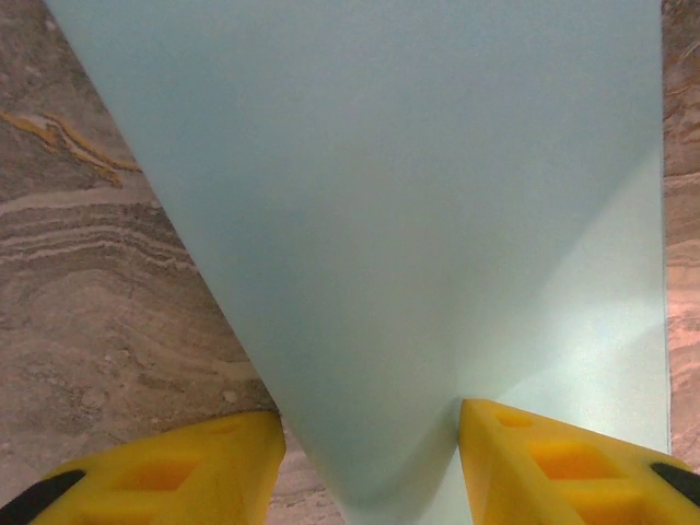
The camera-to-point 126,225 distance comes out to 0.069 m.
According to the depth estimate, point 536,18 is 0.072 m from the camera.
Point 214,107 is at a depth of 0.064 m.
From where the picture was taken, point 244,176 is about 0.069 m away.
